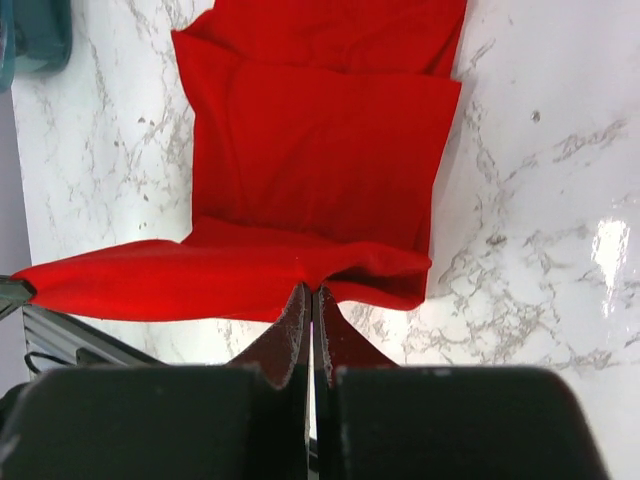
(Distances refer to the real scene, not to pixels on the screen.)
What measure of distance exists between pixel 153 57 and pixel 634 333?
0.497 m

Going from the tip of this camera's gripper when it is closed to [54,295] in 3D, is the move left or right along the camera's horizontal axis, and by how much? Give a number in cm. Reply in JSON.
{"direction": "left", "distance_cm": 18.5}

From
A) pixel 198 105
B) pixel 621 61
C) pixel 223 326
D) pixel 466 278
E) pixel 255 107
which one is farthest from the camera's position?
pixel 223 326

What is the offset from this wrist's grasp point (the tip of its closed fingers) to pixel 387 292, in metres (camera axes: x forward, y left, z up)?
(0.121, -0.050, -0.015)

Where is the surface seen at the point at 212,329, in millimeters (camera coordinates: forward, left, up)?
(450, 122, -102)

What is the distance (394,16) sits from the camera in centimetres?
27.3

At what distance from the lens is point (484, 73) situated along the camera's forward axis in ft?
0.844

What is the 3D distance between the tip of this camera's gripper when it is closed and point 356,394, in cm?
11.7

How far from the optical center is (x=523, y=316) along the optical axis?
10.57 inches

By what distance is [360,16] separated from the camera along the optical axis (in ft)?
0.941

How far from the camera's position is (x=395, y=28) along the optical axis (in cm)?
27.4

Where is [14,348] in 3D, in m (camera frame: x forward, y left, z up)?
(0.745, 0.586, -0.207)

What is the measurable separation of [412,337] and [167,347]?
1.106 feet

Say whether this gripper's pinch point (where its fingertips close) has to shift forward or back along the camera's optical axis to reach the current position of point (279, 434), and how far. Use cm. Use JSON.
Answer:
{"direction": "back", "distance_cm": 9.8}

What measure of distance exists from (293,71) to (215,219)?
0.159 meters

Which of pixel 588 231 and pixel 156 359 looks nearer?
pixel 588 231

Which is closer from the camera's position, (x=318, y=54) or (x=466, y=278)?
(x=466, y=278)

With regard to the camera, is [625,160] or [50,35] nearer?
[625,160]

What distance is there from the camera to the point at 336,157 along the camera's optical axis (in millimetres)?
313

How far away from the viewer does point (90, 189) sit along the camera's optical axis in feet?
1.786

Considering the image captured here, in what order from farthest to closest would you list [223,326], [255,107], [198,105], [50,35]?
[50,35] > [223,326] > [198,105] > [255,107]

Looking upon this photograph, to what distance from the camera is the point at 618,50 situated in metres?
0.219

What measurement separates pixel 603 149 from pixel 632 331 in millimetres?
112

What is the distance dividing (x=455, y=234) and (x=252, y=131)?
0.652ft

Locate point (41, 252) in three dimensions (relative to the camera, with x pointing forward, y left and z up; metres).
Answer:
(0.664, 0.475, -0.020)

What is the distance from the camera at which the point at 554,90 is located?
238mm
